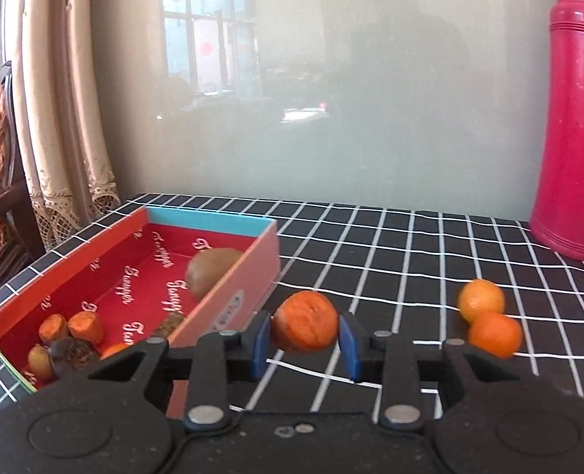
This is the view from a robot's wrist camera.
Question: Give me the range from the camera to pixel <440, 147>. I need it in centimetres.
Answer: 41.6 cm, roughly.

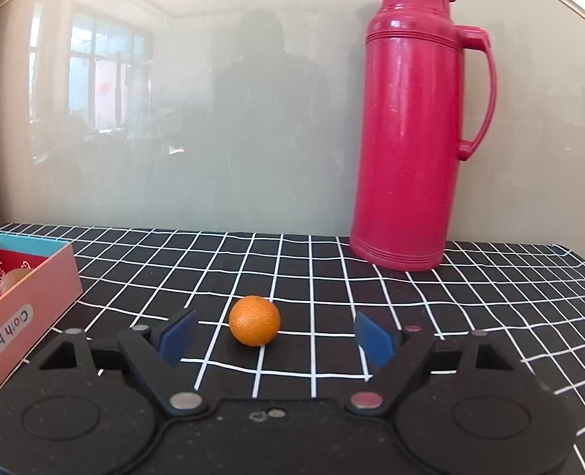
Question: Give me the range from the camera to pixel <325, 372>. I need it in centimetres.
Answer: 20.0 cm, roughly.

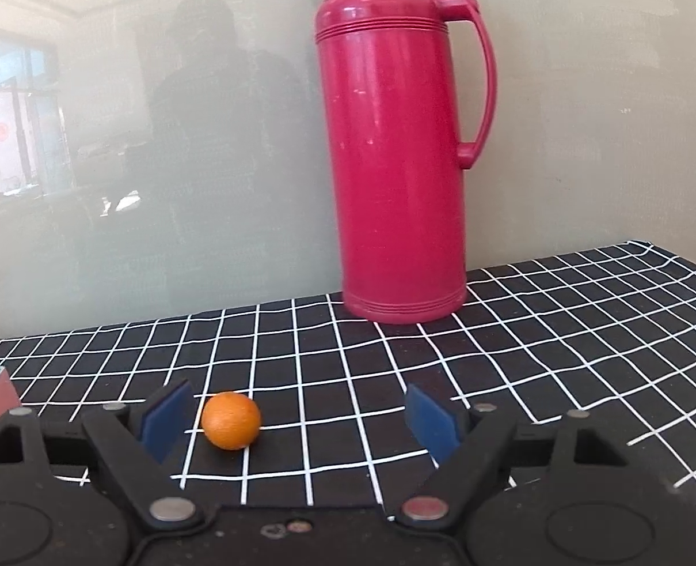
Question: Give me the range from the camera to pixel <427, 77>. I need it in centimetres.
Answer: 33.4 cm, roughly.

